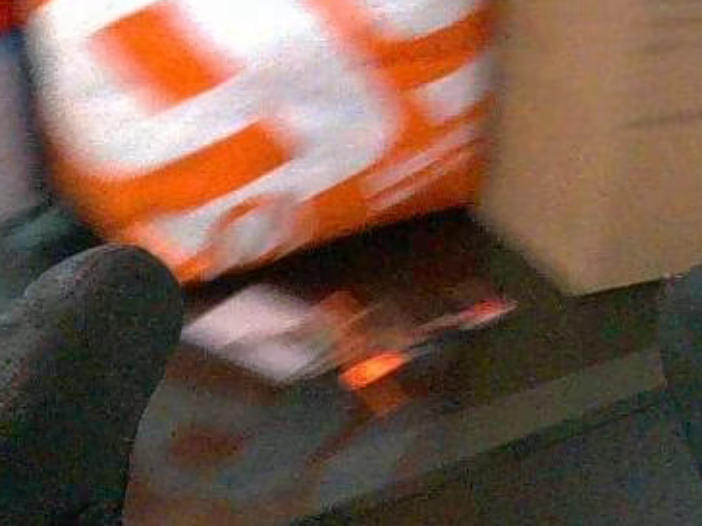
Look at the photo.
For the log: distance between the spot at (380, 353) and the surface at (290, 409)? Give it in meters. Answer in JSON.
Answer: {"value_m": 0.067}
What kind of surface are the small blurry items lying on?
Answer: They are lying on a dark, flat surface.
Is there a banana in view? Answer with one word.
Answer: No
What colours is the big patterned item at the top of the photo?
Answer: Orange and white
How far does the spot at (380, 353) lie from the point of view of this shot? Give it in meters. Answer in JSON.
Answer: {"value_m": 0.468}
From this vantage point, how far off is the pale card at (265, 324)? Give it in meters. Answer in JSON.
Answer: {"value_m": 0.485}
